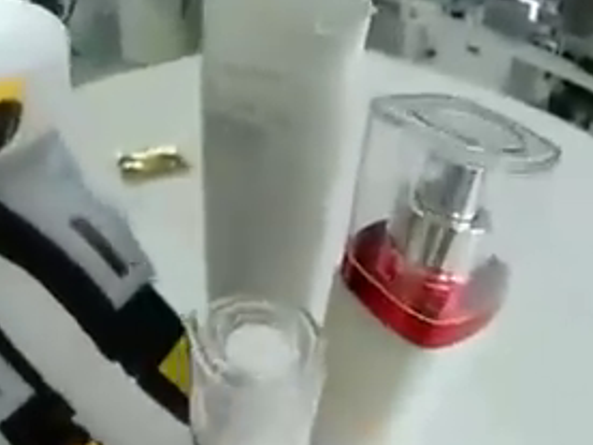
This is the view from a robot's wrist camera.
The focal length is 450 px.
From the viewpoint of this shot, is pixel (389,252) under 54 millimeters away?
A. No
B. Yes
A.
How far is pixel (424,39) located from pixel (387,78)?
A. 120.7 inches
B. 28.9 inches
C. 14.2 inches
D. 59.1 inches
D.
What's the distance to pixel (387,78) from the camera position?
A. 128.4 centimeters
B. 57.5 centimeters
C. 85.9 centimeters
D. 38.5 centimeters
C.
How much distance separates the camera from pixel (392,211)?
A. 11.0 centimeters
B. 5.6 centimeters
A.
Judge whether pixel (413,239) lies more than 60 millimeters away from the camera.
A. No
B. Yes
B.
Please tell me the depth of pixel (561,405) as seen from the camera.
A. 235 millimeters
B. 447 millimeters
A.
